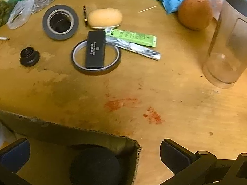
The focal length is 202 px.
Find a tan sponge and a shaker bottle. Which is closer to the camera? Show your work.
Tan sponge: pixel (105, 18), depth ≈ 37.0 cm
Shaker bottle: pixel (241, 32), depth ≈ 20.5 cm
Depths: 20.5 < 37.0
Closer: shaker bottle
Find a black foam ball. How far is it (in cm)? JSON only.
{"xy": [95, 170], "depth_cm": 20.8}
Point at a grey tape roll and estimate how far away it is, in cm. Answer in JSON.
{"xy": [60, 21], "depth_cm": 38.5}
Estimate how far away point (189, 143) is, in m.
0.258
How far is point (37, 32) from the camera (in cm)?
42.7
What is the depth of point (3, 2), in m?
0.457
